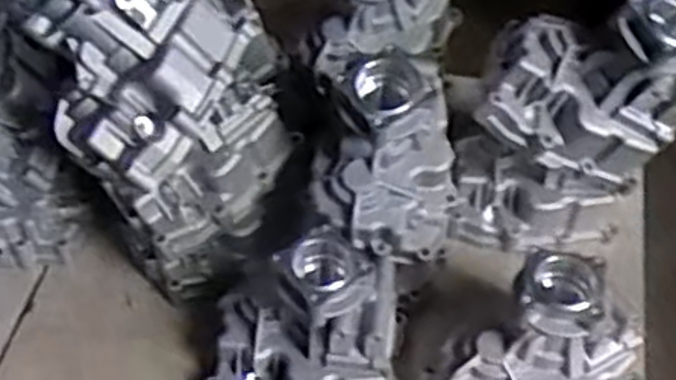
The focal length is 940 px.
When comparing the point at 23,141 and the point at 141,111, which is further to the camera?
the point at 23,141

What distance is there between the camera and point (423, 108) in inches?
41.54

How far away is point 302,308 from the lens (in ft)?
3.383

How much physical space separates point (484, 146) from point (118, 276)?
0.534 m

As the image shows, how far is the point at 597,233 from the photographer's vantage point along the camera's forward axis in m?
1.310

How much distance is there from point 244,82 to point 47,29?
23.2 cm

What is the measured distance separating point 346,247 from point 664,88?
1.368ft

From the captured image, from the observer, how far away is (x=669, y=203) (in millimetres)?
1377

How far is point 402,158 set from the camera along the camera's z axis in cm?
112.1

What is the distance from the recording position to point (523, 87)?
1.168 m

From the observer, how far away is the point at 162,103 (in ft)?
3.490

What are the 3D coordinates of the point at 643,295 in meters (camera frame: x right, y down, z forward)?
(0.417, 0.145, 1.297)

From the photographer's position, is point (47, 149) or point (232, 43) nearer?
point (232, 43)

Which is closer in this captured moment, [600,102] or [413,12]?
[600,102]

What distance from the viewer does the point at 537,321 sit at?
1.017 metres

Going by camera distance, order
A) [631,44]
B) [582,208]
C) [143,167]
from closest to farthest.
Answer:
[143,167] → [631,44] → [582,208]

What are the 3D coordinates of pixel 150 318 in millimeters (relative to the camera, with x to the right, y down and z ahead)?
(-244, 168, 1212)

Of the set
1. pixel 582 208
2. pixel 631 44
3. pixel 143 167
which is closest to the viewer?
pixel 143 167

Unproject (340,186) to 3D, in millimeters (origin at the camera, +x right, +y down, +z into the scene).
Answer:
(3, -3, 1109)

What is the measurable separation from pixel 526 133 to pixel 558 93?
6.9 centimetres

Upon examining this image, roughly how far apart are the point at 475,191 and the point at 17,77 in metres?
0.620

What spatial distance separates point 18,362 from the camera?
115.5 centimetres

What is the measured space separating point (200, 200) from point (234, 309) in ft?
0.463
